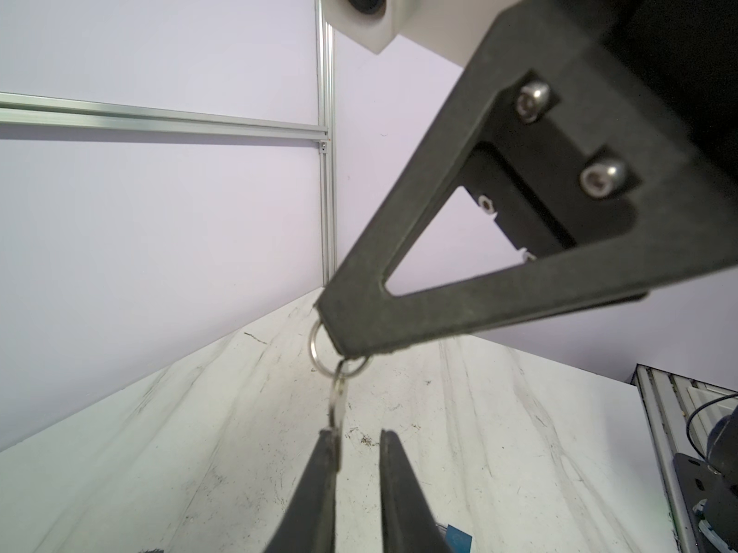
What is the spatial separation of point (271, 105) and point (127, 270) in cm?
40.4

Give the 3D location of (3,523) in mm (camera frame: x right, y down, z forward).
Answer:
(-381, 241, 317)

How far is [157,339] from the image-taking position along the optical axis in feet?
1.799

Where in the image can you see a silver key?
(338,402)

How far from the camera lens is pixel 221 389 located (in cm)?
50.5

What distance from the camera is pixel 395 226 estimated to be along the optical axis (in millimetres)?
72

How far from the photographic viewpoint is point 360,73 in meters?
0.714

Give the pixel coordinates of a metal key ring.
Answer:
(317, 347)

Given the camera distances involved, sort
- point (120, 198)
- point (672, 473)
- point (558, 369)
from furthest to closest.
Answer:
point (558, 369) > point (120, 198) > point (672, 473)

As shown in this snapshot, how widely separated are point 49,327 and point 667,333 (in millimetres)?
986

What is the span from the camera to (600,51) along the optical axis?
63 millimetres

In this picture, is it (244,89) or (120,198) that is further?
(244,89)

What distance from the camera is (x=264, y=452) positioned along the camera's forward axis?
0.406 metres

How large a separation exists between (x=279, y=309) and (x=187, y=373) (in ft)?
0.832

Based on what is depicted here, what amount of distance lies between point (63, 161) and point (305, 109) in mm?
471

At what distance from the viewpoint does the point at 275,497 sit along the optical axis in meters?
0.354

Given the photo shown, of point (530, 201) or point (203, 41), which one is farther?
point (203, 41)

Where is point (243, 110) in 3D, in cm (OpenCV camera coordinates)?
(-24.3, -30.0, 59.1)

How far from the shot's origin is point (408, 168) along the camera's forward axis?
7.3cm
